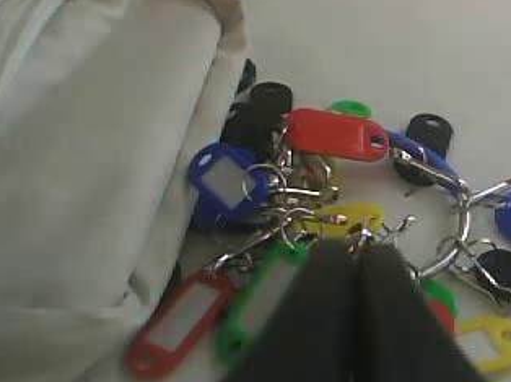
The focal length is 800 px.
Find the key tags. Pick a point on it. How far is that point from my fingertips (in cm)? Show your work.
Where the fingertips would meet: at (352, 301), depth ≈ 12.0 cm
Key tags: at (337, 135), depth ≈ 34.9 cm
Ahead = object depth − fingertip depth = 34.9 − 12.0 = 22.9 cm
Right of the fingertips ≈ -0.8 cm
Down from the fingertips ≈ -1.1 cm
Straight-line distance = √(ahead² + right² + down²) = √(22.9² + (-0.8)² + (-1.1)²) = 22.9 cm
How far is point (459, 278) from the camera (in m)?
0.32
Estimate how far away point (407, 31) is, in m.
0.45
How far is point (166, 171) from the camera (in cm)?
33.2
